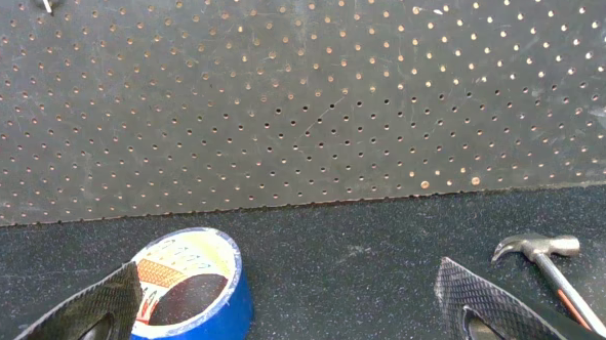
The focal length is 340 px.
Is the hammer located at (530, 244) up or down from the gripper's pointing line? In the gripper frame, pointing straight at the hammer located at (530, 244) requires the gripper to move down.
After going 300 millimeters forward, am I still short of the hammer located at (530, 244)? No
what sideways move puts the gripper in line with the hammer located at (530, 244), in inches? The side-to-side move that centers the gripper on the hammer located at (530, 244) is 7.5 inches to the right.
